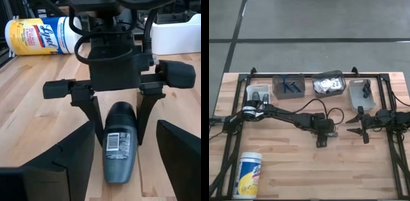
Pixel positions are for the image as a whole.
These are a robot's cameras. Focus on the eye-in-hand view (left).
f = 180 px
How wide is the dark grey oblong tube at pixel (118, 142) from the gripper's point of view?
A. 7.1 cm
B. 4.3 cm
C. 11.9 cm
B.
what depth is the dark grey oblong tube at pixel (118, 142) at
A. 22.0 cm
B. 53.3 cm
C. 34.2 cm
A.
